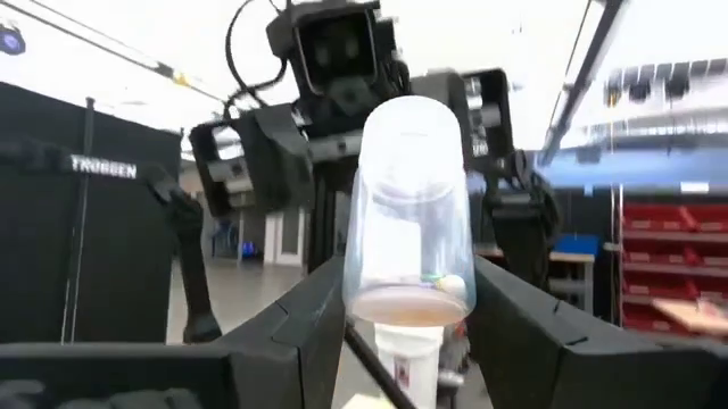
- How long do you think the bottle is? (Unit: mm) Digits only.
= 65
